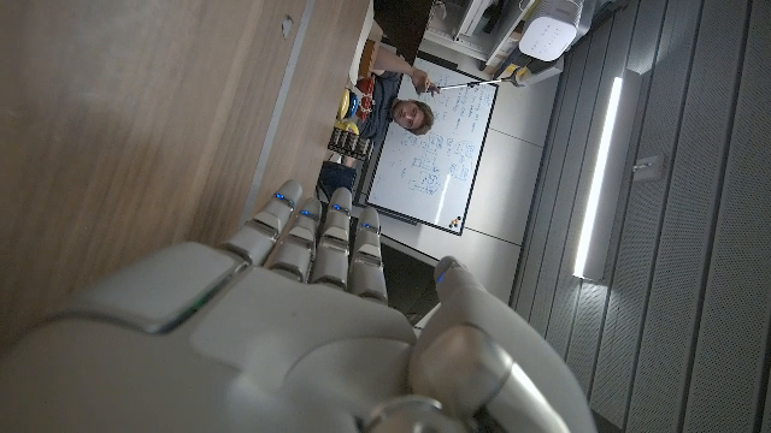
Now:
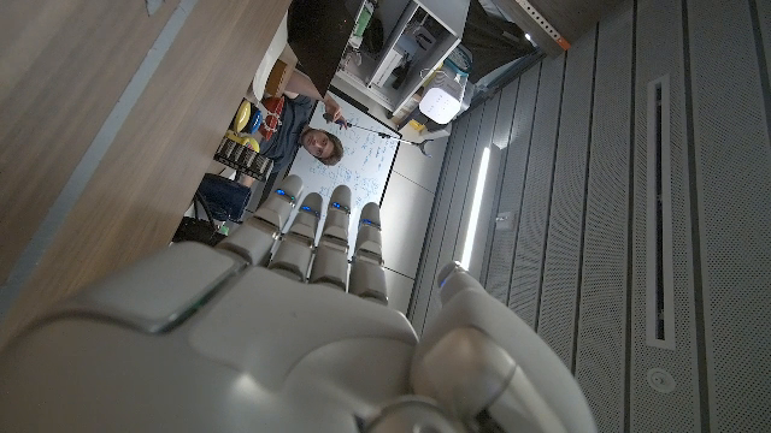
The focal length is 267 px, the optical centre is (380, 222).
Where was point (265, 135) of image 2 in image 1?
[361, 116]
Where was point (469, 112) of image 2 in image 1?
[589, 36]
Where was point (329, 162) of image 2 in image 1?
[420, 132]
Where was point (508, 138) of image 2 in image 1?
[654, 57]
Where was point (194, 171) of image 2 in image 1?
[316, 161]
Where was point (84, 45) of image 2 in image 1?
[253, 78]
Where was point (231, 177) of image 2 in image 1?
[339, 161]
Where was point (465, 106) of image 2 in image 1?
[584, 29]
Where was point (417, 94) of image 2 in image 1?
[516, 32]
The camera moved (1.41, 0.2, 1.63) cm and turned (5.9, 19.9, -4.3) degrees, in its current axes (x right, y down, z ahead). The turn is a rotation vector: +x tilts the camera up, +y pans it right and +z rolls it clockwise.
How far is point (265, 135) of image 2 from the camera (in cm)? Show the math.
Match in image 1: (361, 116)
Lens distortion: small
Corrected for the turn = (361, 116) rotated by (-5.9, -19.9, 4.3) degrees = (272, 135)
Parallax in x = 272 - 265 = 7 px, too small to triangulate
Depth ≈ 93.6 cm
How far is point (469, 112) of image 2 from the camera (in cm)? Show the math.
Match in image 1: (589, 36)
Lens distortion: small, but non-square pixels can throw off triangulation
Depth ≈ 278.5 cm
